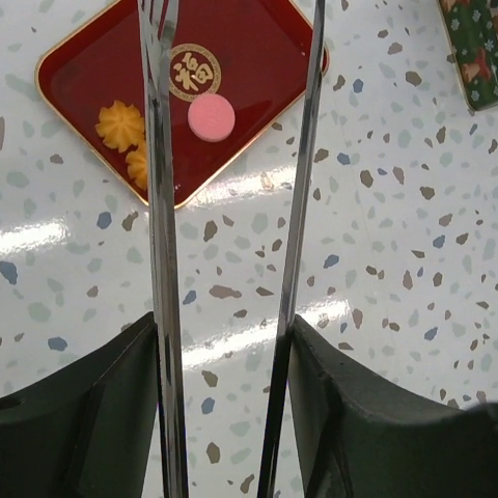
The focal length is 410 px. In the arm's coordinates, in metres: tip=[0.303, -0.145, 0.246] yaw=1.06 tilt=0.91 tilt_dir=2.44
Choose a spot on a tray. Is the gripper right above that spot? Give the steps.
Tray: at (250, 52)
Spot straight below the gripper: (173, 289)
Offset right in the image ~ 0.069 m
Offset up in the image ~ 0.230 m
Image right, in the arm's axes = (cos(yaw), sin(yaw)) = (cos(1.06), sin(1.06)) = (0.489, 0.872)
Image up, in the arm's axes = (-sin(yaw), cos(yaw)) = (-0.872, 0.489)
Move = offset right * image right + offset up * image up = 0.069 * (0.489, 0.872) + 0.230 * (-0.872, 0.489) = (-0.167, 0.173) m
Target = tip + move = (0.303, -0.145) + (-0.167, 0.173) = (0.136, 0.028) m
Length of the move = sqrt((-0.167)**2 + 0.173**2) = 0.240 m
Lined up (within 0.02 m)? 0.240 >= 0.02, so no
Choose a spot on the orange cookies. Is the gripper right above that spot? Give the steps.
Orange cookies: at (119, 122)
Spot straight below the gripper: (173, 289)
Offset right in the image ~ -0.051 m
Offset up in the image ~ 0.144 m
Image right, in the arm's axes = (cos(yaw), sin(yaw)) = (cos(1.06), sin(1.06)) = (0.489, 0.872)
Image up, in the arm's axes = (-sin(yaw), cos(yaw)) = (-0.872, 0.489)
Move = offset right * image right + offset up * image up = -0.051 * (0.489, 0.872) + 0.144 * (-0.872, 0.489) = (-0.151, 0.026) m
Target = tip + move = (0.303, -0.145) + (-0.151, 0.026) = (0.152, -0.119) m
Length of the move = sqrt((-0.151)**2 + 0.026**2) = 0.153 m
Lined up (within 0.02 m)? 0.153 >= 0.02, so no
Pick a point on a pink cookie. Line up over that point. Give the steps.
Pink cookie: at (211, 116)
Spot straight below the gripper: (173, 289)
Offset right in the image ~ 0.030 m
Offset up in the image ~ 0.160 m
Image right, in the arm's axes = (cos(yaw), sin(yaw)) = (cos(1.06), sin(1.06)) = (0.489, 0.872)
Image up, in the arm's axes = (-sin(yaw), cos(yaw)) = (-0.872, 0.489)
Move = offset right * image right + offset up * image up = 0.030 * (0.489, 0.872) + 0.160 * (-0.872, 0.489) = (-0.125, 0.104) m
Target = tip + move = (0.303, -0.145) + (-0.125, 0.104) = (0.178, -0.041) m
Length of the move = sqrt((-0.125)**2 + 0.104**2) = 0.163 m
Lined up already (within 0.02 m)? 0.163 >= 0.02, so no
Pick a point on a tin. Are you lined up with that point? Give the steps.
Tin: at (489, 62)
Spot straight below the gripper: (173, 289)
Offset right in the image ~ 0.321 m
Offset up in the image ~ 0.239 m
Image right, in the arm's axes = (cos(yaw), sin(yaw)) = (cos(1.06), sin(1.06)) = (0.489, 0.872)
Image up, in the arm's axes = (-sin(yaw), cos(yaw)) = (-0.872, 0.489)
Move = offset right * image right + offset up * image up = 0.321 * (0.489, 0.872) + 0.239 * (-0.872, 0.489) = (-0.051, 0.397) m
Target = tip + move = (0.303, -0.145) + (-0.051, 0.397) = (0.252, 0.252) m
Length of the move = sqrt((-0.051)**2 + 0.397**2) = 0.400 m
Lined up (within 0.02 m)? 0.400 >= 0.02, so no
